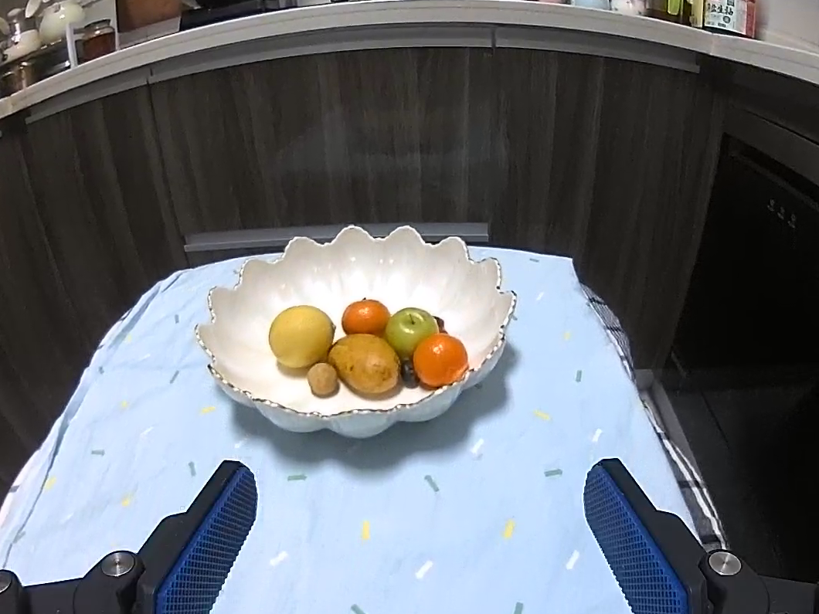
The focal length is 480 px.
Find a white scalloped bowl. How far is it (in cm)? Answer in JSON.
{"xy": [397, 270], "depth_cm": 52.0}
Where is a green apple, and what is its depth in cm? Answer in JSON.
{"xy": [410, 326], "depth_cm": 41.2}
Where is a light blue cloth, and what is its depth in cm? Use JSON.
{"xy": [393, 566], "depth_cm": 28.1}
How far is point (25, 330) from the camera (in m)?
0.771
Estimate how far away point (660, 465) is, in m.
0.323
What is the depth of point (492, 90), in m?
0.667
